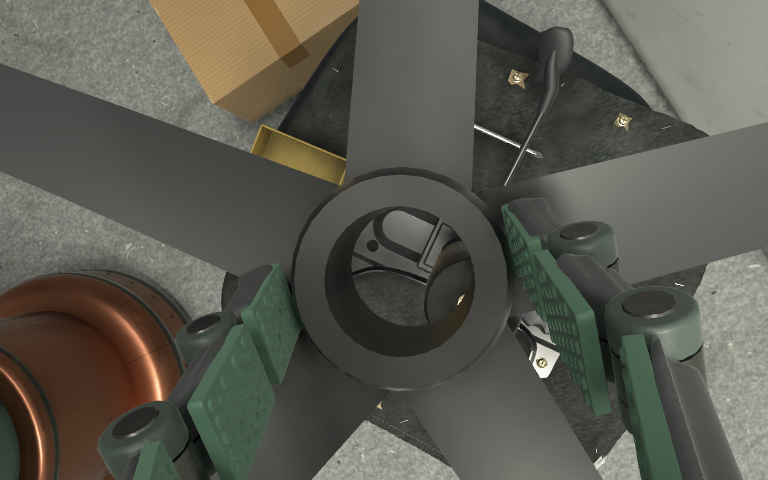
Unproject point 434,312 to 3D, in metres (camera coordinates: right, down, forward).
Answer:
(0.024, 0.035, 0.280)

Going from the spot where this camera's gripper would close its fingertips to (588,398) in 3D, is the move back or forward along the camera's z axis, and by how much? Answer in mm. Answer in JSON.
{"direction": "back", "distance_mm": 51}

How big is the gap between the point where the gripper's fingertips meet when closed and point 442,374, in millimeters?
31

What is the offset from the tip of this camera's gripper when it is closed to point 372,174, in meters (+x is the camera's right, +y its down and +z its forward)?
(-0.008, -0.036, 0.015)

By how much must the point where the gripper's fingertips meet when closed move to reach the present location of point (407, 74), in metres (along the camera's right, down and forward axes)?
(0.004, -0.071, 0.027)

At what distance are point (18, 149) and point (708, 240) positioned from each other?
0.783 feet

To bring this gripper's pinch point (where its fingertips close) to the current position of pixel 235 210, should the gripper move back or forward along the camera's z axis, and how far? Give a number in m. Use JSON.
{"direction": "forward", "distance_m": 0.035}

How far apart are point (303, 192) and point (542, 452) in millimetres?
118

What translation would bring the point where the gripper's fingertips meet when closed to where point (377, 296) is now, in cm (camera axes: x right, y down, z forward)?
(-1.2, 5.4, 55.7)

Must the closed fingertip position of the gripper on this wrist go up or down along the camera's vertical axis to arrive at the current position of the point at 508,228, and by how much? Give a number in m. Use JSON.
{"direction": "up", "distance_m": 0.019}

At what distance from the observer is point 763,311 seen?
1.218m

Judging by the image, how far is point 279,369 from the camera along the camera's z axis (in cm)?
16.5

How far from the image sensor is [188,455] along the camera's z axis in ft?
0.387

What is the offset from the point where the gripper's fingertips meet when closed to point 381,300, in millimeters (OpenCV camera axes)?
(-7, 59, 556)

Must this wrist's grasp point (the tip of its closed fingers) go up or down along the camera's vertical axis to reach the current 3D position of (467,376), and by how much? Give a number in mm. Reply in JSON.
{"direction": "down", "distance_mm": 30}

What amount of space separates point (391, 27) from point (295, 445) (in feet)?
0.479

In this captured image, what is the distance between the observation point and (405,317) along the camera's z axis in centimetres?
72.2

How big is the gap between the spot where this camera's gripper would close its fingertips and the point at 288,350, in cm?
3.8

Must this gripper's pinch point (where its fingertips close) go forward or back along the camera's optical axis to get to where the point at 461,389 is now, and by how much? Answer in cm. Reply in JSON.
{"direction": "forward", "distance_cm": 2.8}

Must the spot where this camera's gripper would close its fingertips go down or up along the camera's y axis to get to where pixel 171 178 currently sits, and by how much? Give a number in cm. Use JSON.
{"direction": "up", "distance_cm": 3.8}
